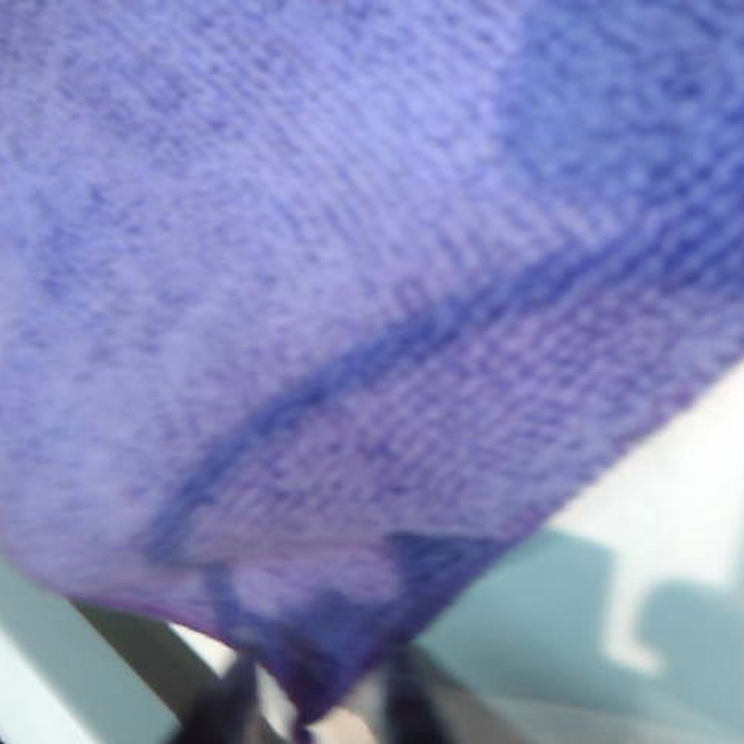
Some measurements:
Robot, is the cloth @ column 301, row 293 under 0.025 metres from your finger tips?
No

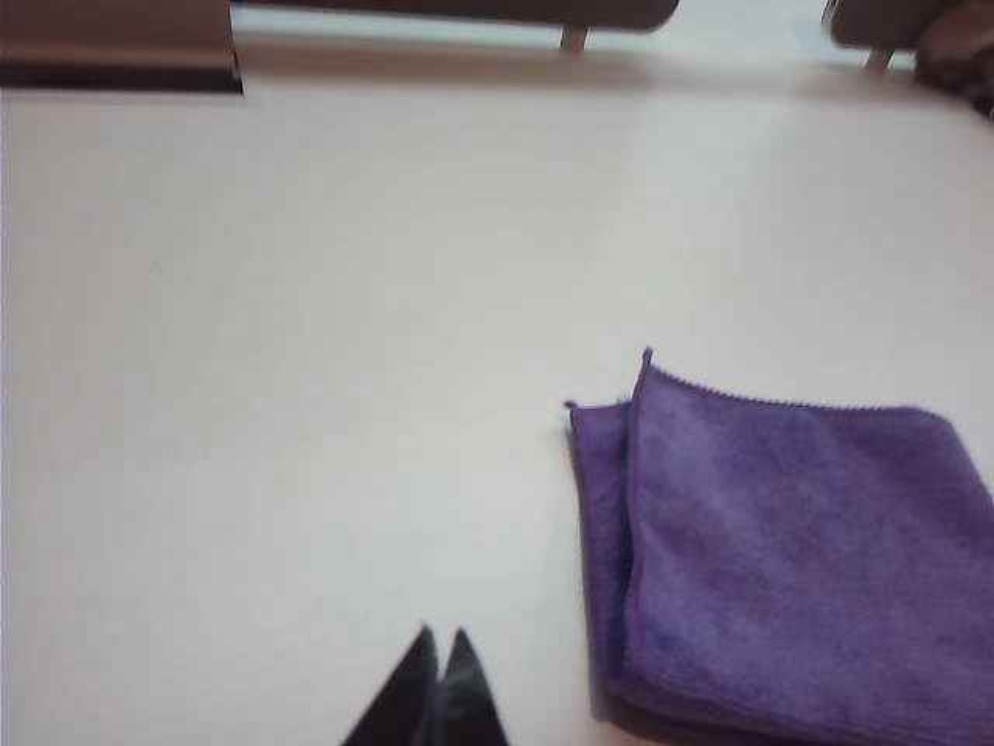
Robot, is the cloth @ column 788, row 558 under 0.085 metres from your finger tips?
No

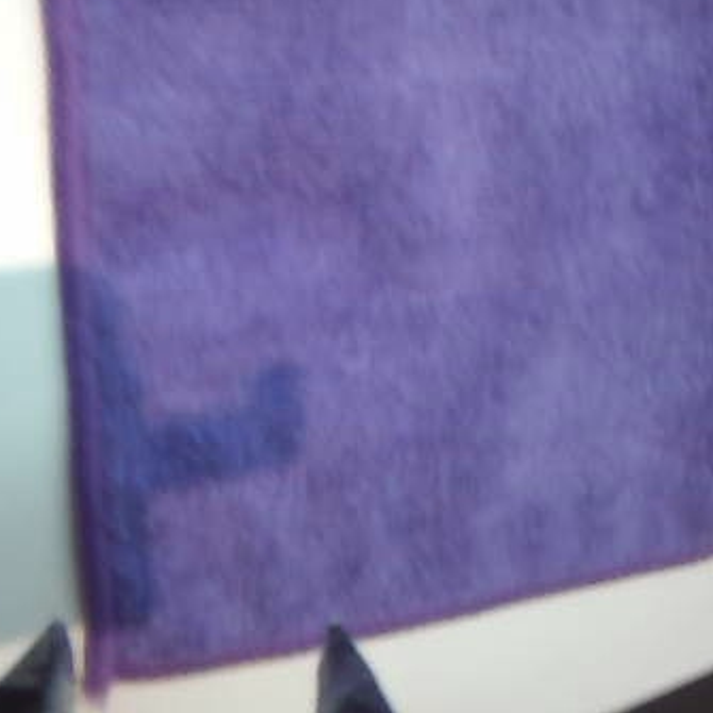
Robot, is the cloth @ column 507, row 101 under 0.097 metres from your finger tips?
No

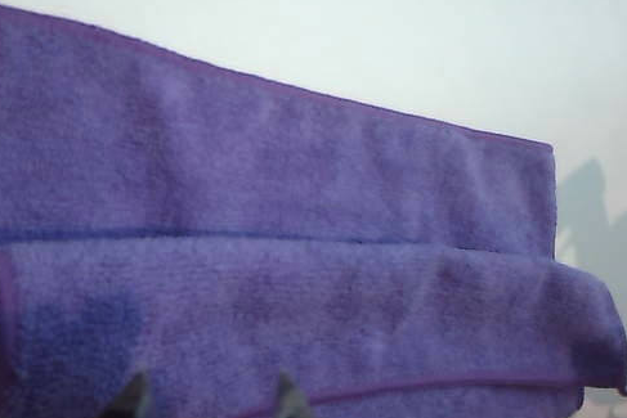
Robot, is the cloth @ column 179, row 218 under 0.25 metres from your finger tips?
Yes

